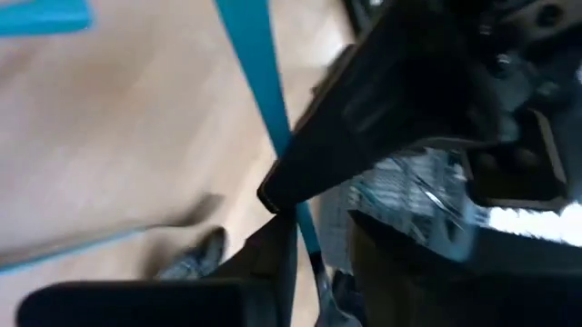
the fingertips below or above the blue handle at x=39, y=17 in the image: below
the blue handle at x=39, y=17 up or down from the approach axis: up
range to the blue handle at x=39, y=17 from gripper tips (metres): 0.180
